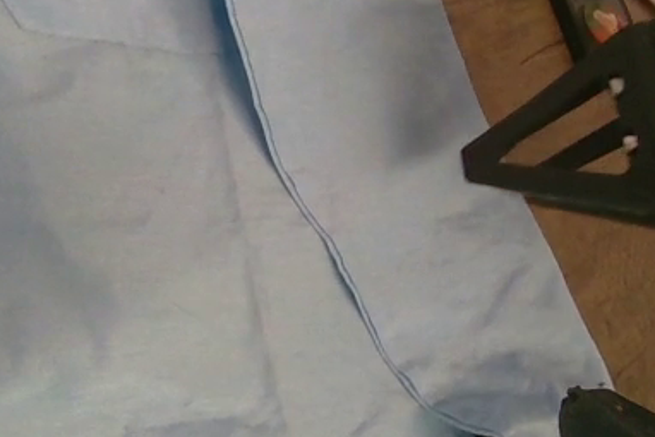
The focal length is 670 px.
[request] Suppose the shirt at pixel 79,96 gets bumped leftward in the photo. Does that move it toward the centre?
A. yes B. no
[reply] B.
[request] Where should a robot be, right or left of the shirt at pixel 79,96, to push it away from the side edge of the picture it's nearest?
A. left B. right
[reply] A.
